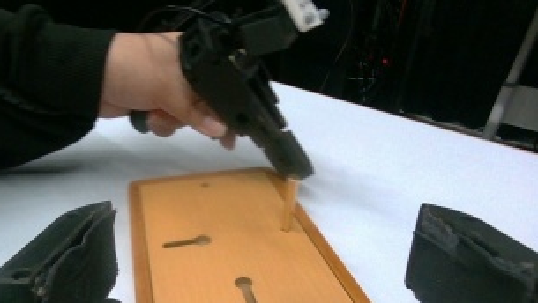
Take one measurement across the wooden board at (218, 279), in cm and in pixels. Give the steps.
True size ≈ 12.1 cm
Edge pixels: (136, 288), (343, 267)
Size in pixels = √((343 − 136)² + (288 − 267)²) = 208 px
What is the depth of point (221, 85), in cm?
25.6
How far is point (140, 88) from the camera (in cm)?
27.6
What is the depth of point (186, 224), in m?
0.265
